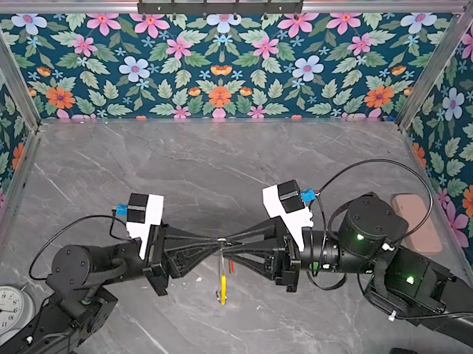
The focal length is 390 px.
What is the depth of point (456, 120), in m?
1.037
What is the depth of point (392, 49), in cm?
107.2
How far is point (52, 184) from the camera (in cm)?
108.1
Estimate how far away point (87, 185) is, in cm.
107.8
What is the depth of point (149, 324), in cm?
85.1
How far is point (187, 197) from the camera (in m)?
1.051
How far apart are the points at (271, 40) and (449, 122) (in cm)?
53.8
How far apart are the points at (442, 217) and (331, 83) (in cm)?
48.5
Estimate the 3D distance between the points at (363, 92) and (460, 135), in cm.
28.6
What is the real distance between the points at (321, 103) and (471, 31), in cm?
41.7
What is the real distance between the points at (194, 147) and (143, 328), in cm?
52.8
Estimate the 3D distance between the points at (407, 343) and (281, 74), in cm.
74.1
